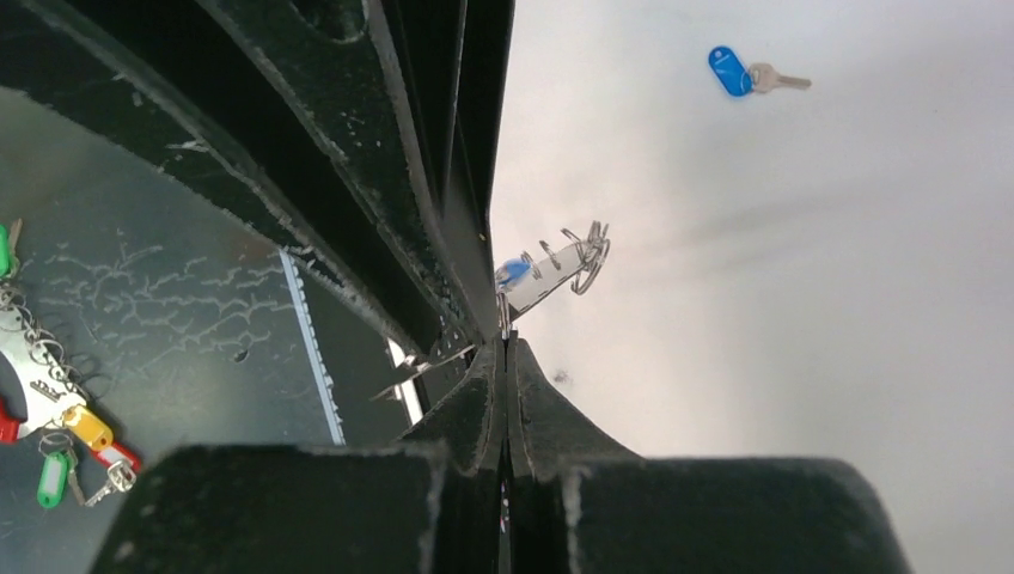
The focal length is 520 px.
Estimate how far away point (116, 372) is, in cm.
44.4
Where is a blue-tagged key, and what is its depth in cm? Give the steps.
Position in the image: (727, 66)
Opposite edges: (714, 48), (746, 94)
Apparent size = sqrt((746 - 714)^2 + (94 - 48)^2) = 56 px
Physical size: about 4.9 cm
Distance from the camera = focal length * physical size / apparent size = 520 * 4.9 / 56 = 45.5 cm
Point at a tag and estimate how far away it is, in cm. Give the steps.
Position in the image: (57, 465)
Opposite edges: (47, 507), (59, 452)
Apparent size = sqrt((59 - 47)^2 + (507 - 452)^2) = 56 px
Physical size: about 5.0 cm
Distance from the camera = focal length * physical size / apparent size = 520 * 5.0 / 56 = 46.4 cm
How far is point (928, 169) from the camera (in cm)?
43.4
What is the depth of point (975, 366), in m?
0.429
